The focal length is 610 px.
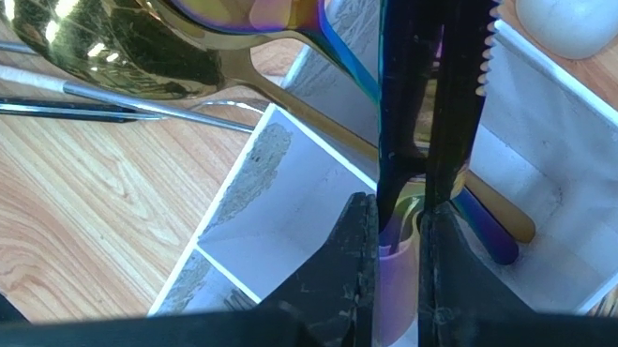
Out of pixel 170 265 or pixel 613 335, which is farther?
pixel 170 265

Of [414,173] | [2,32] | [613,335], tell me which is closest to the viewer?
[613,335]

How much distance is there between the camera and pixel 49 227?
322 millimetres

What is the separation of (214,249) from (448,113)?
128mm

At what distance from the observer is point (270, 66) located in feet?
0.94

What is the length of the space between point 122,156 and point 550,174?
202 millimetres

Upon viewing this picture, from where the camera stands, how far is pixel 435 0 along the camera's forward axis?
81 millimetres

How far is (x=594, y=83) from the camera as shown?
0.811 feet

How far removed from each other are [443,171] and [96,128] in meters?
0.24

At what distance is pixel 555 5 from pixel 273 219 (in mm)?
141

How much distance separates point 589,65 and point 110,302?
0.25 meters

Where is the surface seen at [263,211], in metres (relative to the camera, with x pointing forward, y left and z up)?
(0.230, 0.016, -0.014)

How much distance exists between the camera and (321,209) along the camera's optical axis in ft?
0.91

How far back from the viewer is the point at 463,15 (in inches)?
3.20

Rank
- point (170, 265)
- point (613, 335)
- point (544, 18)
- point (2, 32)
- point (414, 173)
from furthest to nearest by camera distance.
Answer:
point (2, 32), point (170, 265), point (544, 18), point (414, 173), point (613, 335)

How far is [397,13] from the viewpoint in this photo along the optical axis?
0.08 metres

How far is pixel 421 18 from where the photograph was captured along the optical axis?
8.3 centimetres

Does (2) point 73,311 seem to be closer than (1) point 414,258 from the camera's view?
No

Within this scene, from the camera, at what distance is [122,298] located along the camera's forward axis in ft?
1.02

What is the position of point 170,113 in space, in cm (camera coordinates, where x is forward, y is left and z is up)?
(29.6, 6.3, 2.9)

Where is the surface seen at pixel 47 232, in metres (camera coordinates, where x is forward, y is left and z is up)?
(0.323, 0.126, -0.028)

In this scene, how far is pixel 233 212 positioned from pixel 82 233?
0.462 feet

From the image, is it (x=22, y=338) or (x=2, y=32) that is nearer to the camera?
(x=22, y=338)
